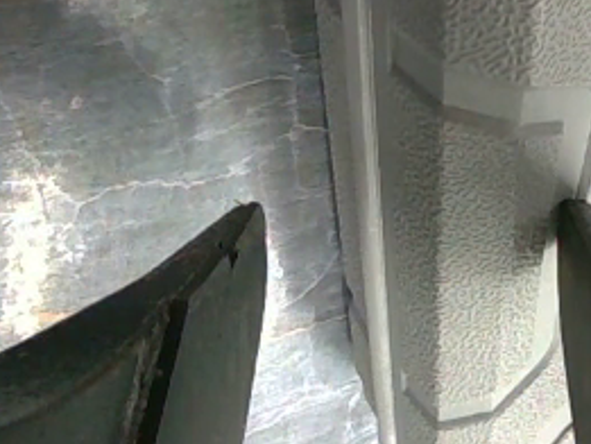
The additional distance from the camera to point (420, 393), beyond point (390, 137), is 4.1 cm.
The distance between the camera and point (84, 320) comes out to 10.0 cm.
The depth offset of point (567, 159) relative to point (134, 395) is 4.4 cm.
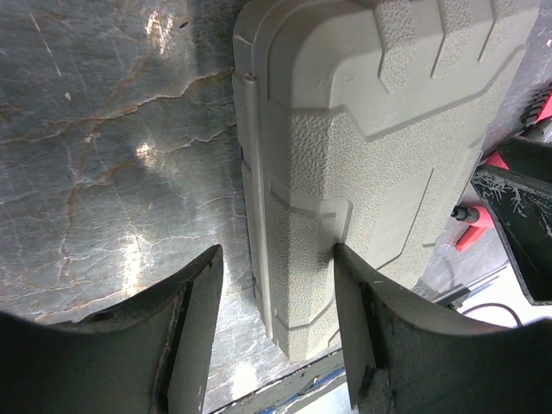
The additional distance from the camera to point (283, 311), beyond point (9, 138), is 7.0 cm.
The distance between the camera and point (201, 216) comes out to 15.6 cm.
The depth offset of point (392, 150) relative to point (355, 290) is 2.3 cm.
